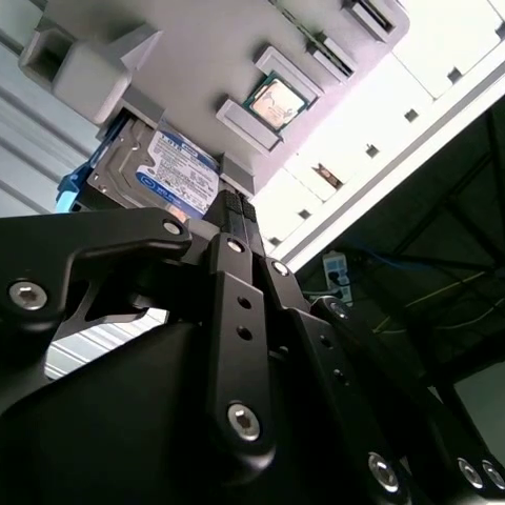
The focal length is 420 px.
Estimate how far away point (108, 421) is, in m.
0.06
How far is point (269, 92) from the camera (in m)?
0.32
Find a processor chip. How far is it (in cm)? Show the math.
Pixel: (277, 104)
Edge pixels: (259, 88), (293, 119)
Size in pixels = sqrt((293 - 259)**2 + (119 - 88)**2) = 46 px
Actual size ~ 3.6 cm
Depth = focal length * actual size / size in pixels = 420 * 3.6 / 46 = 32.9 cm
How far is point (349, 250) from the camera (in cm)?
134.2
